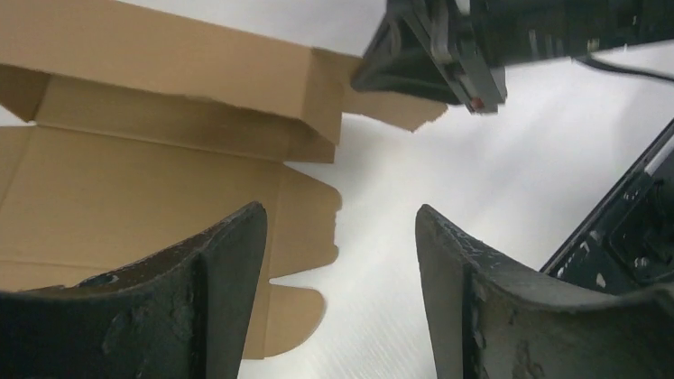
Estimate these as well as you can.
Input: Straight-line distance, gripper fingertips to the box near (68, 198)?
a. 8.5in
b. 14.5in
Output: a
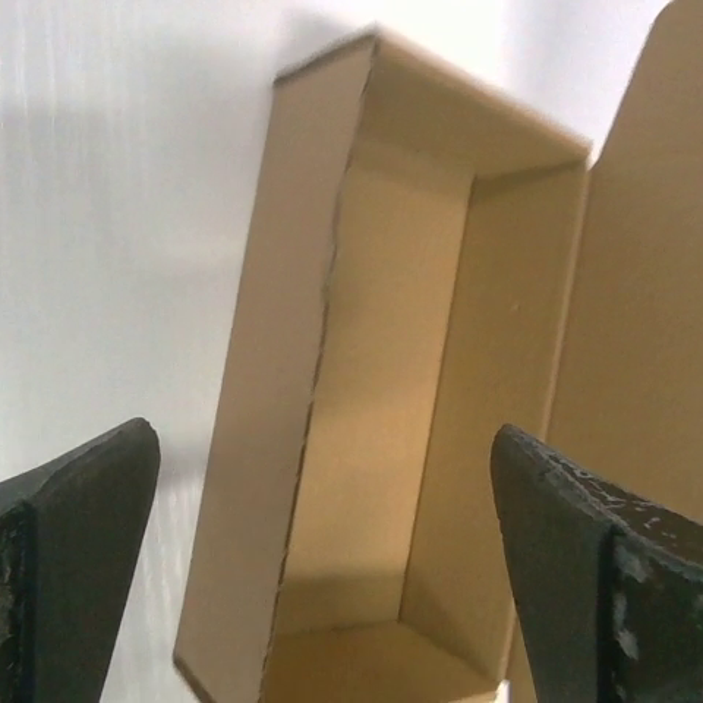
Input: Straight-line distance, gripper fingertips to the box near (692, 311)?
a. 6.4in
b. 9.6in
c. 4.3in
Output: c
